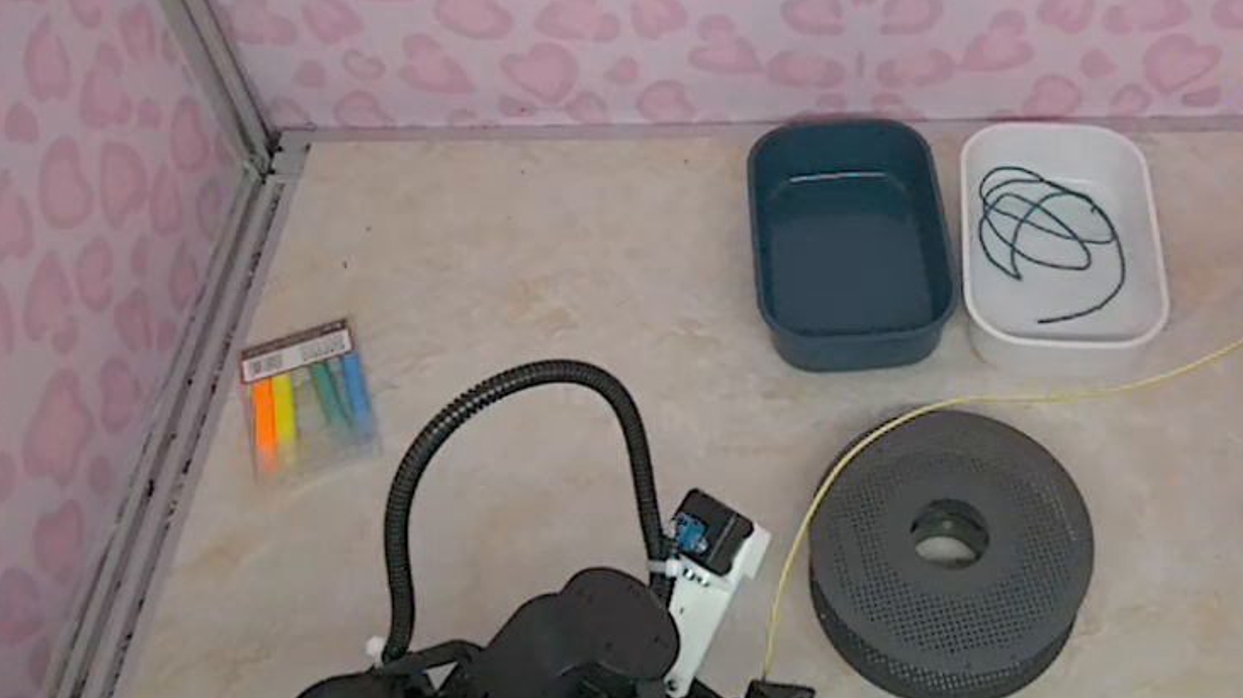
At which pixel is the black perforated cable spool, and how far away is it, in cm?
(967, 600), 86.0 cm
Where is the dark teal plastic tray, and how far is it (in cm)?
(854, 214), 117.1 cm
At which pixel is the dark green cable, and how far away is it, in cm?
(1114, 228), 115.2 cm
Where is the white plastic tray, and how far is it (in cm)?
(1063, 257), 112.4 cm
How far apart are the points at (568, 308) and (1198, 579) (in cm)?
55.6
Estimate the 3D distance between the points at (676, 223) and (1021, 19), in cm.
37.0
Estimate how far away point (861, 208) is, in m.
1.173
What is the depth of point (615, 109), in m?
1.252
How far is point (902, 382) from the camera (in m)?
1.060
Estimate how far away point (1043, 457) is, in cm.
93.2
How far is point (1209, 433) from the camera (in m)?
1.025
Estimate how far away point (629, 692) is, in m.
0.514
